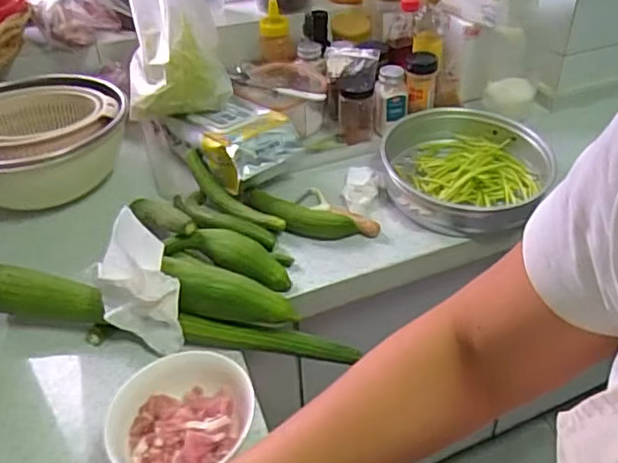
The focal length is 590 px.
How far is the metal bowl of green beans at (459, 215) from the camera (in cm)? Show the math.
Edges: (384, 172), (556, 172)
Real size: about 26.5 cm
Size in pixels = 556 - 384 = 172 px
Distance = focal length * real size / size in pixels = 590 * 26.5 / 172 = 90.9 cm
